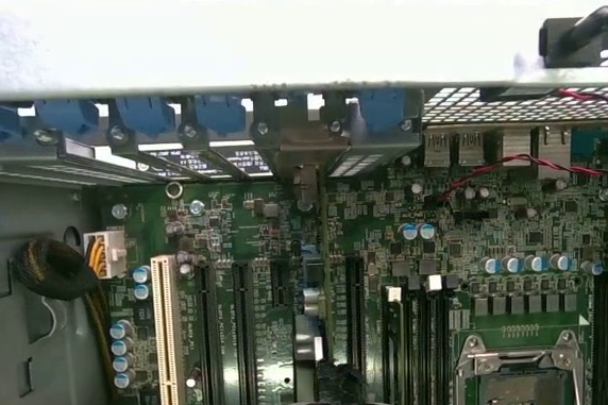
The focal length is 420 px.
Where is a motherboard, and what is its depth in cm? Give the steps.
Location: (421, 296)
Edges: (105, 286), (595, 304)
Size in the image = √((595 - 105)² + (304 - 286)²) = 490 px
Physical size ≈ 27.9 cm
Depth = focal length · physical size / size in the image = 420 · 27.9 / 490 = 23.9 cm
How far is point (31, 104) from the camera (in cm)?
11.1
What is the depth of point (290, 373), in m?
0.237
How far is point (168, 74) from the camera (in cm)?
7.8
